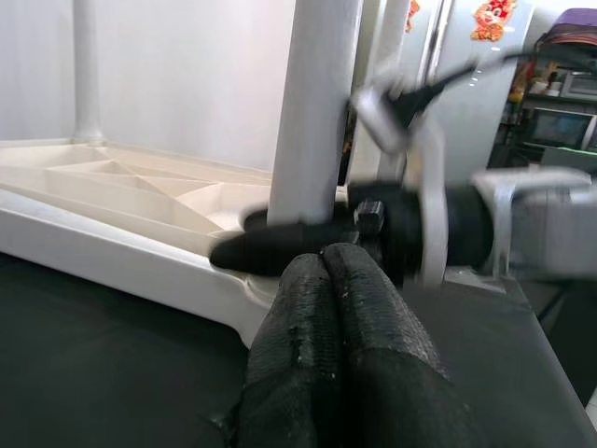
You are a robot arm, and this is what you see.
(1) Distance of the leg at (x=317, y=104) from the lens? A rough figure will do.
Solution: About 20 centimeters.
